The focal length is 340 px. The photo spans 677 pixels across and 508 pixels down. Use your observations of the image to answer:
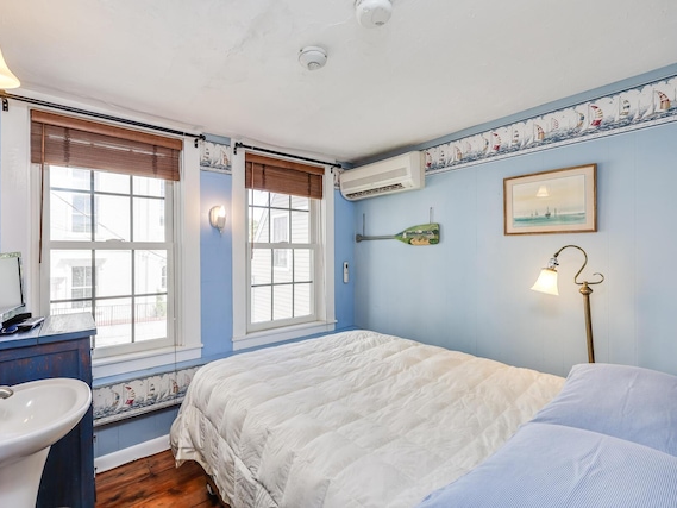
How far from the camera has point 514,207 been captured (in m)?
2.43

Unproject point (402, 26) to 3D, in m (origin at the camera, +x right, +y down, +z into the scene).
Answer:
(0.27, -0.98, 1.46)

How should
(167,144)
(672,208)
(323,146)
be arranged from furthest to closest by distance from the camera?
1. (323,146)
2. (167,144)
3. (672,208)

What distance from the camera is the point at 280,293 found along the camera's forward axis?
10.4ft

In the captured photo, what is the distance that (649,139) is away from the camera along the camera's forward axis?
1.94 meters

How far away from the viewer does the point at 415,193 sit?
3.06 meters

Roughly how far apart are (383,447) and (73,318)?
5.81 feet

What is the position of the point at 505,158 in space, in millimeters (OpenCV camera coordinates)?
(1200, -689, 2496)

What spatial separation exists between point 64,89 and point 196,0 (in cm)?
124

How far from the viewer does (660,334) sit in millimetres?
1898

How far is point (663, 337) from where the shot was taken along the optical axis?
1.89m

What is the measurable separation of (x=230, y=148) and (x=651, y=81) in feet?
8.88

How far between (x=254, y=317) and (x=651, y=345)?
269 centimetres

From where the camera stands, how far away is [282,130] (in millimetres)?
2614

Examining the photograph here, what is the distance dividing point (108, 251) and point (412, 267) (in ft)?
7.88

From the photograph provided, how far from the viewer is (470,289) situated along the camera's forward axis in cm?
268

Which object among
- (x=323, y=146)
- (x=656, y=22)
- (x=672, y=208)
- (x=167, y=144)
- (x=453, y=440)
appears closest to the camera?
(x=453, y=440)

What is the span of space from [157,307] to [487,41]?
8.51 ft

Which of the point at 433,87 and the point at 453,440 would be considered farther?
the point at 433,87

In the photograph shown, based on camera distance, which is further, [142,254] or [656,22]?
[142,254]

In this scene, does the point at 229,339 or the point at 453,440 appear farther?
the point at 229,339

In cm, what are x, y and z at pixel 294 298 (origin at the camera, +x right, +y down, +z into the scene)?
(-43, 43, 327)

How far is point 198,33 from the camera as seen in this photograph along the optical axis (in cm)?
146
